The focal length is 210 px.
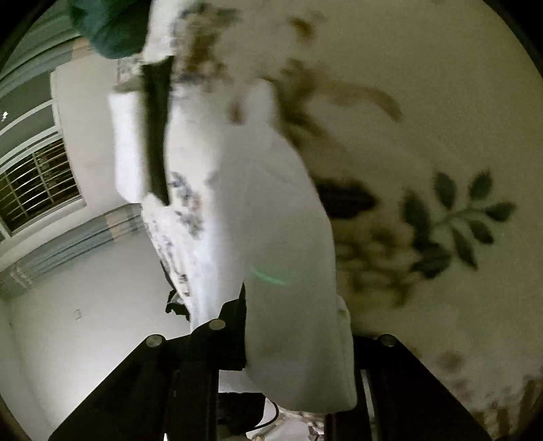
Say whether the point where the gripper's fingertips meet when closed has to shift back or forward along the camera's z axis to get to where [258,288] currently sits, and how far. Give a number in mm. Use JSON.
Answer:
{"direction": "back", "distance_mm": 35}

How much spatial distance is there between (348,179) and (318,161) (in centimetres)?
2.6

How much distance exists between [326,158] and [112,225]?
2.556 m

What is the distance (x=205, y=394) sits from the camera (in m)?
0.045

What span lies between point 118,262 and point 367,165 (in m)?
2.780

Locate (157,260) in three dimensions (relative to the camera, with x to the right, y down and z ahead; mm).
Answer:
(-1417, 348, 2312)

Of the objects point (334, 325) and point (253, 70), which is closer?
point (334, 325)

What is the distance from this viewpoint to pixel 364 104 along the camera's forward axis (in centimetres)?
9.7

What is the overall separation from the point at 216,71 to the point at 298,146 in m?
0.149

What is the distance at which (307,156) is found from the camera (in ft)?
0.478

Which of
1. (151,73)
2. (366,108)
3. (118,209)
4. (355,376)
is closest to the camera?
(355,376)

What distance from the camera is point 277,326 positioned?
0.080 meters

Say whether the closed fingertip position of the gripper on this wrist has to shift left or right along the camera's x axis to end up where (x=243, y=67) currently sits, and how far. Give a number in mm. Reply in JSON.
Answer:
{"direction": "left", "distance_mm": 28}

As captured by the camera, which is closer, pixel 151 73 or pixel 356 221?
pixel 356 221

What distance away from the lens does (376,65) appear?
3.09 inches

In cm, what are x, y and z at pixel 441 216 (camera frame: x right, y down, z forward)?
(9.6, -0.9, 9.0)

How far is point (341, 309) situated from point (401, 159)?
8.5cm

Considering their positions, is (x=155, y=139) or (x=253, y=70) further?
(x=155, y=139)

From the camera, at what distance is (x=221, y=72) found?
0.575 ft

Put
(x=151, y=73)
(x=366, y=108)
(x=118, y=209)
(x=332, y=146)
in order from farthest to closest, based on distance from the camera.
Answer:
(x=118, y=209) → (x=151, y=73) → (x=332, y=146) → (x=366, y=108)

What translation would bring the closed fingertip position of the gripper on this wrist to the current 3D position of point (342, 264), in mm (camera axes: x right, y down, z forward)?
(54, -11, 28)

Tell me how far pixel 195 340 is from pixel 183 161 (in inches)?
12.54

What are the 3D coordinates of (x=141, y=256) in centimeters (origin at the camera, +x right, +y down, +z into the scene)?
(-162.8, 30.8, 223.4)

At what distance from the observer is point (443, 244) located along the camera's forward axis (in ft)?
0.308

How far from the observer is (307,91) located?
0.122 metres

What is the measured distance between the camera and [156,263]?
2283mm

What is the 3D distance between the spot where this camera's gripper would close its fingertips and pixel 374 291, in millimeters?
79
